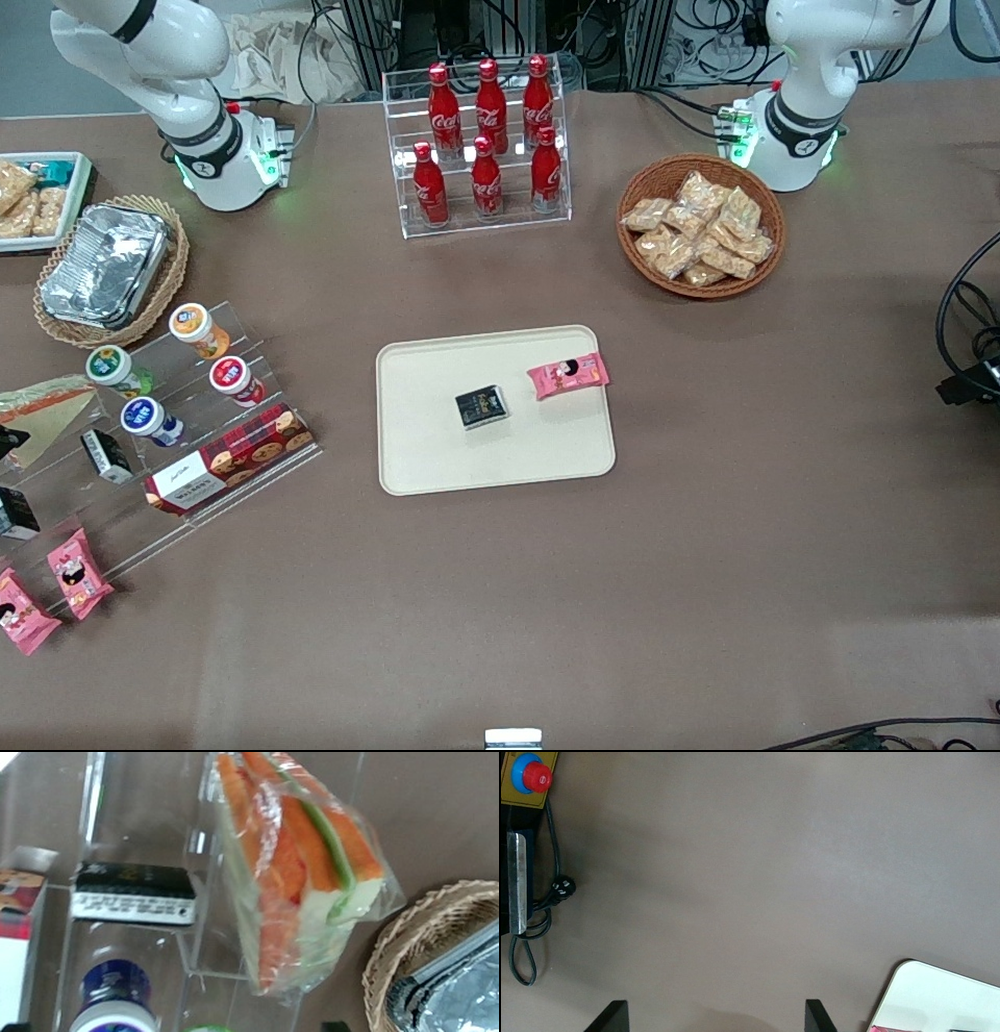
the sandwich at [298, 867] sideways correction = Right 4.5 centimetres.
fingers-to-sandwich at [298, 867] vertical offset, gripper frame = Up 4.2 centimetres.
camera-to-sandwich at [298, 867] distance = 20.5 centimetres.
